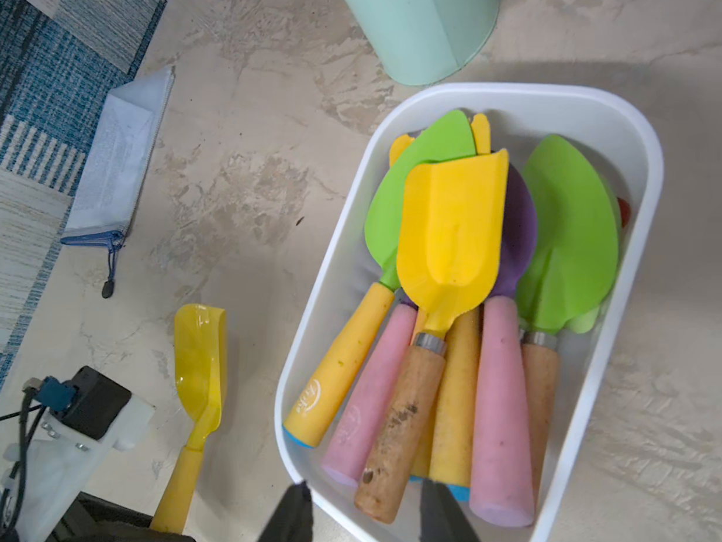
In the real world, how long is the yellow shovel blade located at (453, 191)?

0.099 meters.

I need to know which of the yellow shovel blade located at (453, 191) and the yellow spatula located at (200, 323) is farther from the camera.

The yellow spatula.

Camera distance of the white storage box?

0.212 meters.

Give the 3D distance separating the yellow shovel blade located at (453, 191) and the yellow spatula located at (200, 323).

0.218 meters.

